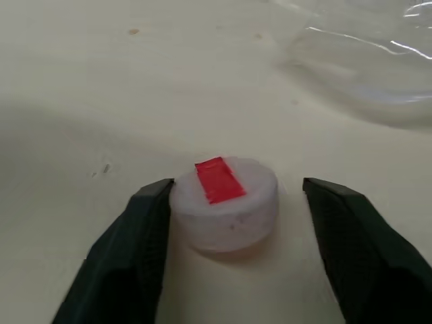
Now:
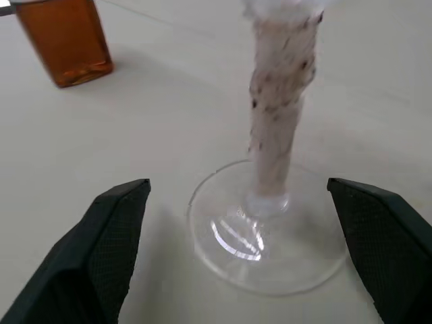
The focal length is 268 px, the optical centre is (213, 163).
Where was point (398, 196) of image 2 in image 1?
on the gripper
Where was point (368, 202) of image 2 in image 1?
on the gripper
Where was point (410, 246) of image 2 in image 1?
on the gripper
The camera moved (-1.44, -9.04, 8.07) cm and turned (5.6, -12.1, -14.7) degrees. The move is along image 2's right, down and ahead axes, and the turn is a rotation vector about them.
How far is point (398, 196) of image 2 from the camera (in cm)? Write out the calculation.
Same point in image 1: it moves with the camera, so can't triangulate
Estimated depth ~ 7.4 cm
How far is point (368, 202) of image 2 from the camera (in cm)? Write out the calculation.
Same point in image 1: it moves with the camera, so can't triangulate
Estimated depth ~ 7.6 cm
